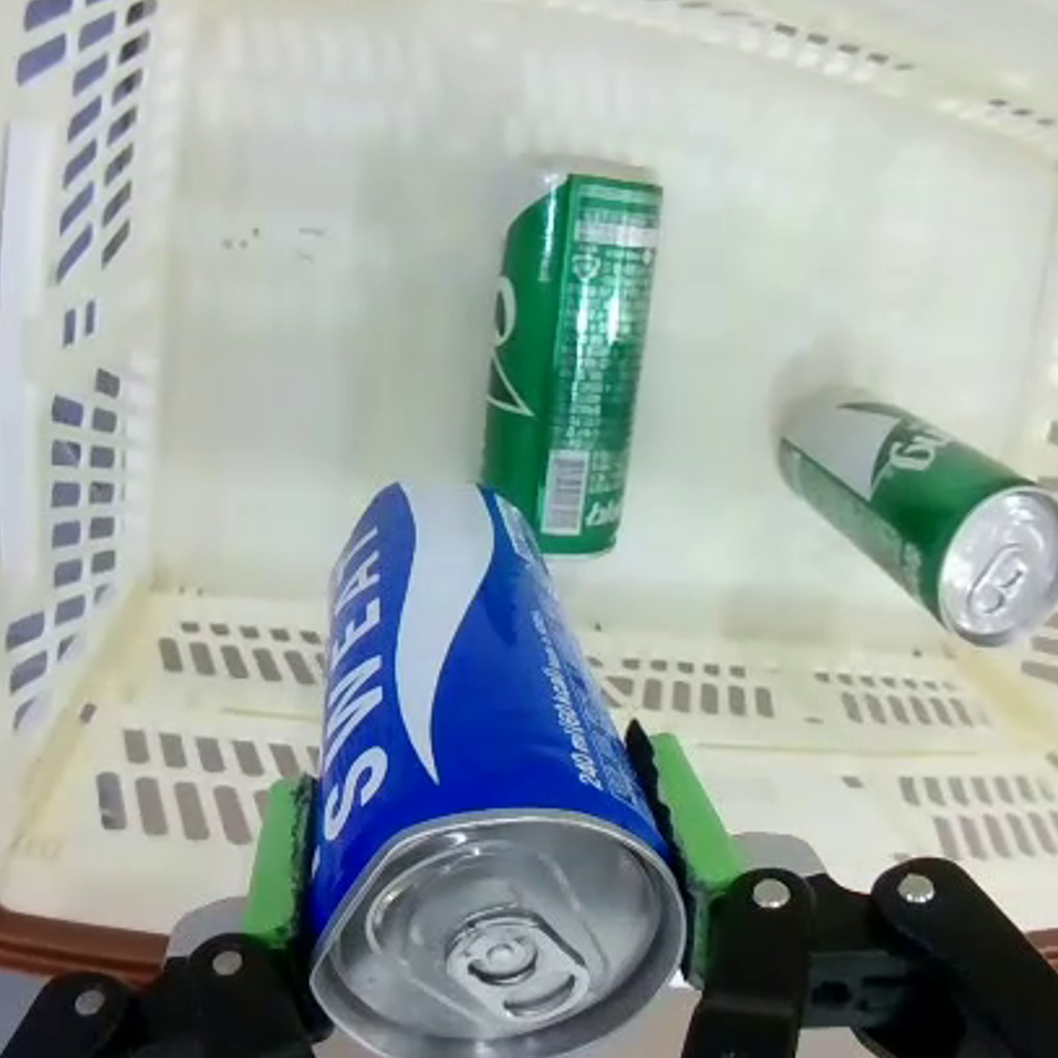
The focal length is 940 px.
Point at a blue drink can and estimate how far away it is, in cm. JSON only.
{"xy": [495, 895], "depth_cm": 11.6}
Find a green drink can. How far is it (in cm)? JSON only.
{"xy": [968, 536], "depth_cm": 23.9}
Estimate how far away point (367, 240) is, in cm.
32.8
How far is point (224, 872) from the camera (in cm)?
22.1
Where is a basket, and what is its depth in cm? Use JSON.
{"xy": [183, 167], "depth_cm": 31.4}
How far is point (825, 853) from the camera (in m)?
0.256
